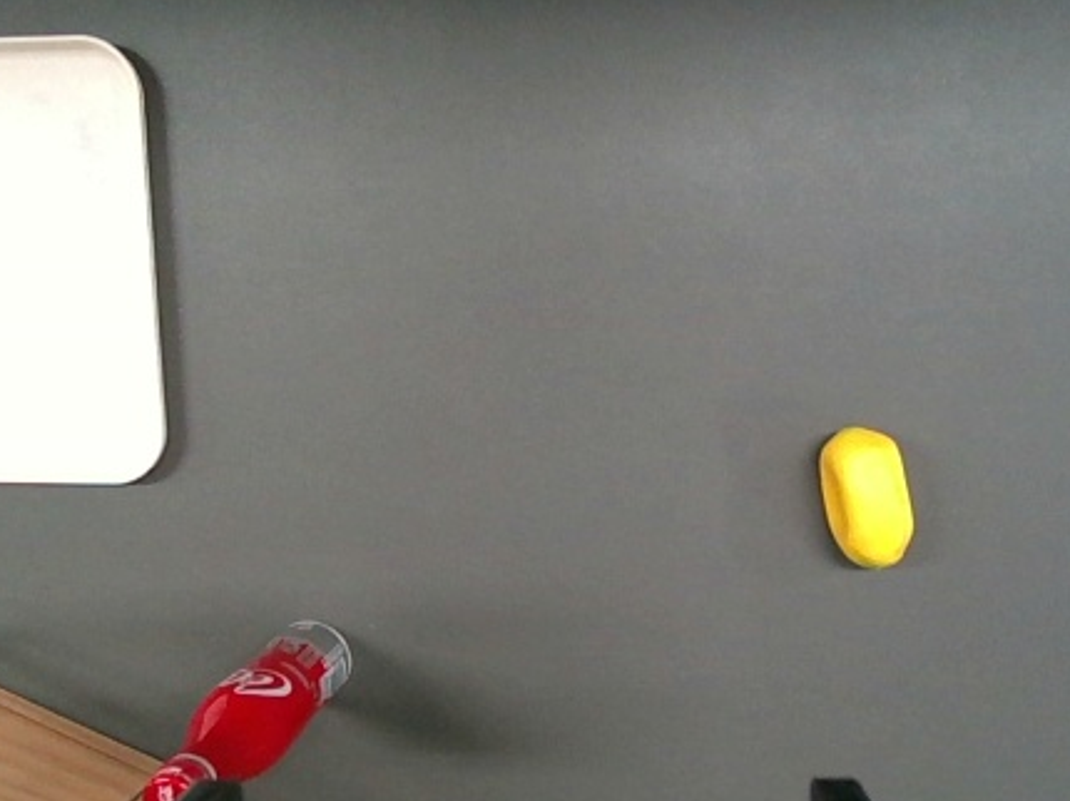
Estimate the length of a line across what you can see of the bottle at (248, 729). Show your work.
Real size ≈ 5.0 cm
Edge pixels: (212, 693), (277, 758)
Apparent size = √((277 − 212)² + (758 − 693)²) = 92 px
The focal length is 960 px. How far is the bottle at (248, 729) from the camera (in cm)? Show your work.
Depth = focal length × real size ÷ apparent size = 960 × 5.0 ÷ 92 = 52.2 cm
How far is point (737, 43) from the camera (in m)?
0.544
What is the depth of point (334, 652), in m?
0.607
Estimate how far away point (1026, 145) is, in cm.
54.3
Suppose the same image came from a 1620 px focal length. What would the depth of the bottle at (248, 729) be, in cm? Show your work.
Depth = focal length × real size ÷ apparent size = 1620 × 5.0 ÷ 92 = 88.0 cm
